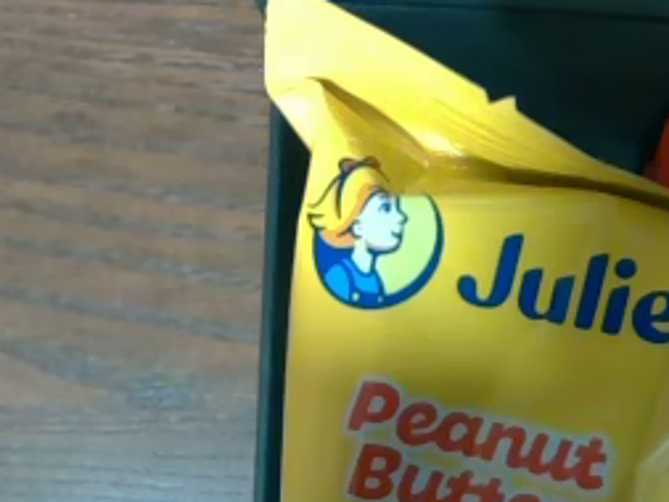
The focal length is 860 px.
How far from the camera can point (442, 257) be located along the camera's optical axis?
7.3 cm

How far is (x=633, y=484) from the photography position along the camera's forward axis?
2.69 inches

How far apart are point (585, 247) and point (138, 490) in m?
0.191

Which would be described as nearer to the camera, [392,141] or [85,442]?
[392,141]

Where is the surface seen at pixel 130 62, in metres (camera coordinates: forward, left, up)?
(0.248, 0.055, 0.051)

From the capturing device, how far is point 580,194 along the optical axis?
0.237ft

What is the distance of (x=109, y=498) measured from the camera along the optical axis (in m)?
0.236

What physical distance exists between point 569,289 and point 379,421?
0.020 m

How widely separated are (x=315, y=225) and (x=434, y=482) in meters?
0.025

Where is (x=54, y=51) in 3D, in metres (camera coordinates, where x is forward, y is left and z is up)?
(0.250, 0.076, 0.054)

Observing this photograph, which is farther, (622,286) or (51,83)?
(51,83)

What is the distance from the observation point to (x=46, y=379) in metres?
0.241

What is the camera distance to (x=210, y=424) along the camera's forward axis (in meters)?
0.235

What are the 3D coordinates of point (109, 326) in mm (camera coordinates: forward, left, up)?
(240, 60, -21)

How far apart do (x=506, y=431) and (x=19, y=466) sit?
200 mm

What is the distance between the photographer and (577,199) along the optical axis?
72mm

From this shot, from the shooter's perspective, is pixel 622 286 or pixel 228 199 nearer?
pixel 622 286

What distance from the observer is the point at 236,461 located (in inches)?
9.18

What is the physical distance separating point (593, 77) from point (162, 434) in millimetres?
144

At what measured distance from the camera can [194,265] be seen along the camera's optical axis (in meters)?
0.240
